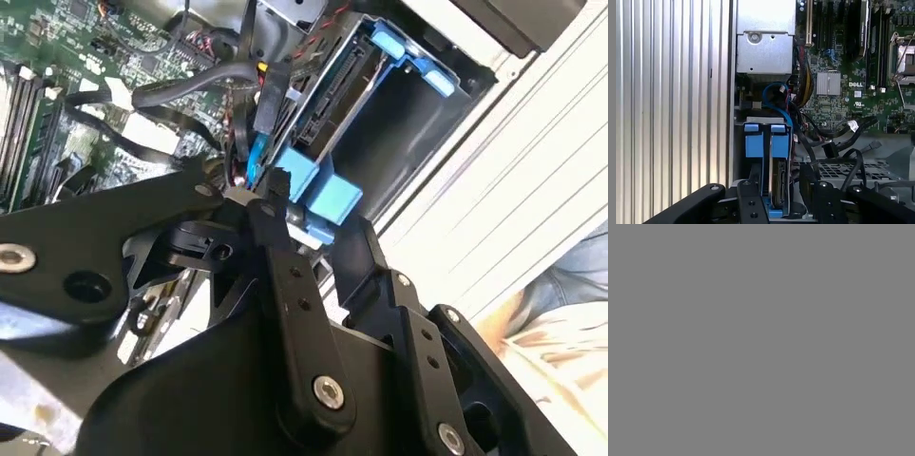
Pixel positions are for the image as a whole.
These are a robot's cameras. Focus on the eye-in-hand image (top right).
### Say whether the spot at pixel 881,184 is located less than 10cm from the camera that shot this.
No

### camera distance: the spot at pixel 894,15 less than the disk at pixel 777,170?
No

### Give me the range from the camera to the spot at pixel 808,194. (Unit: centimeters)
About 12.1cm

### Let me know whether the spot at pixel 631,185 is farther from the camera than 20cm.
Yes

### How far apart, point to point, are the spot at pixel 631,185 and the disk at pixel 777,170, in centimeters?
About 35.0cm

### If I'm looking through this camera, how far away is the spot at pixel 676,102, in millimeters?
About 378mm

